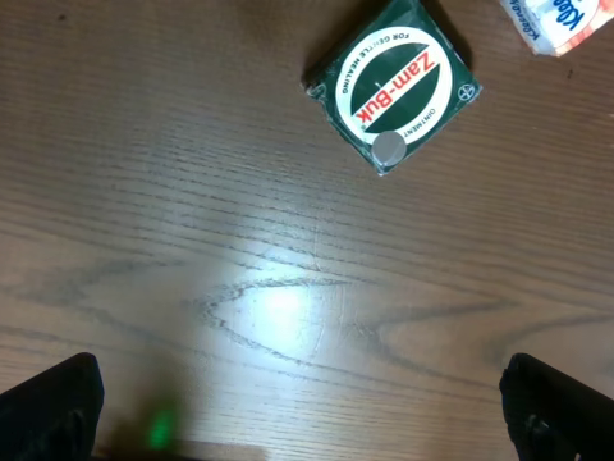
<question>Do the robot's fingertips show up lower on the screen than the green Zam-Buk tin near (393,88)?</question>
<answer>Yes.</answer>
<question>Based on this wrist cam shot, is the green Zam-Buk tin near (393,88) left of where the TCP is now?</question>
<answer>no</answer>
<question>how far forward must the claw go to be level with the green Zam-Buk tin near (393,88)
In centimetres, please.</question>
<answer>Projected onto the approach axis, the distance from the fingertips to the green Zam-Buk tin near (393,88) comes to 13.6 cm.</answer>
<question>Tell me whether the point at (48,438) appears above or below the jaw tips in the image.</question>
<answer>The point at (48,438) appears below the jaw tips in the image.</answer>
